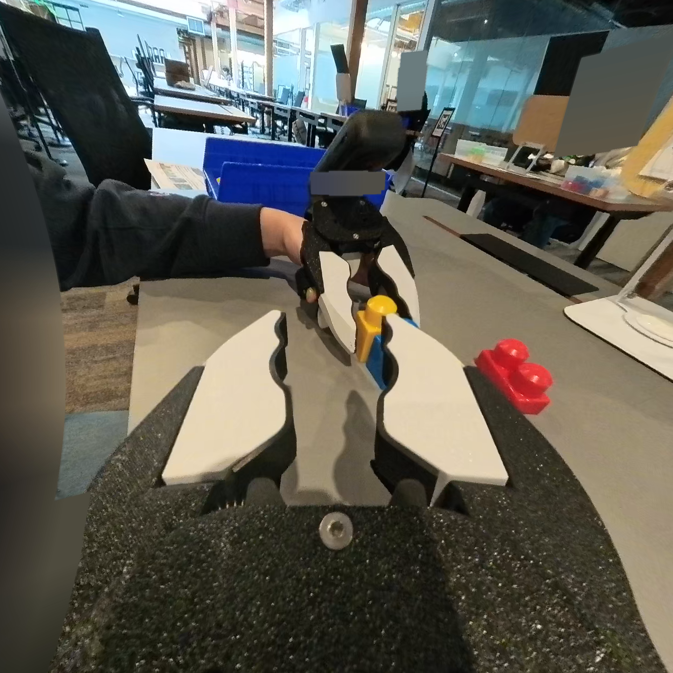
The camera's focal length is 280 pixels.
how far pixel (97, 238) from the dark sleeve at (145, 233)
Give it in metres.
0.044m

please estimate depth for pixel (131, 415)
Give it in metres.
0.190m

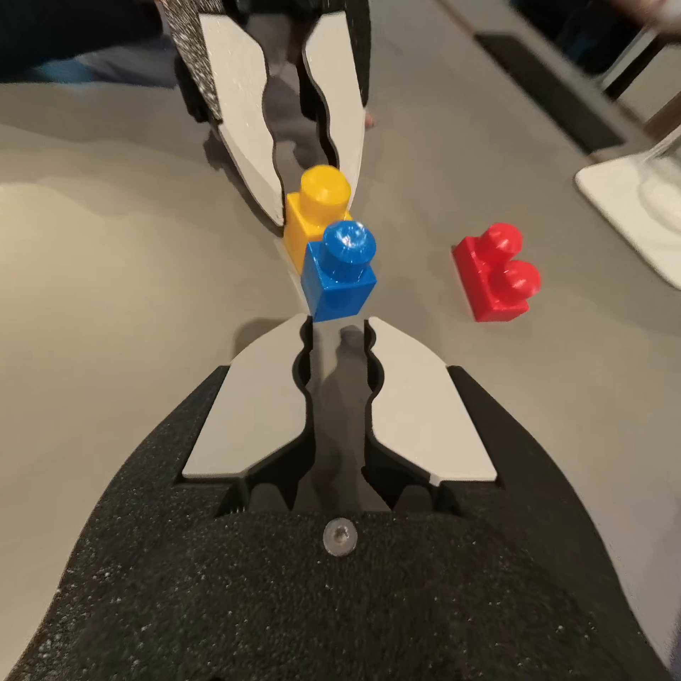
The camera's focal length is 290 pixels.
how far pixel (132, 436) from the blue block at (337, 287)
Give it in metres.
0.102m

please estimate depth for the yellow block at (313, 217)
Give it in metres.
0.134m

